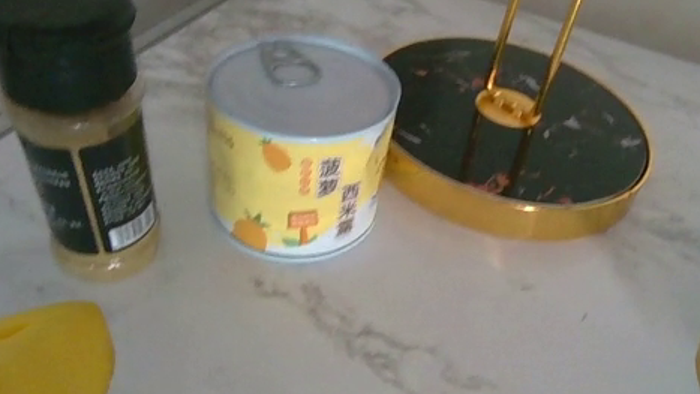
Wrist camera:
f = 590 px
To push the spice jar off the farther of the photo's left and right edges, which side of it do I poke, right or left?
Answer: left
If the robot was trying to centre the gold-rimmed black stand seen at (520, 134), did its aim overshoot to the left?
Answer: yes
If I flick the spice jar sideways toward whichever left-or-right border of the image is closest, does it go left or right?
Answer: left
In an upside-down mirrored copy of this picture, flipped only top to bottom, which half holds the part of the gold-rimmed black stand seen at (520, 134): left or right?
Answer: right
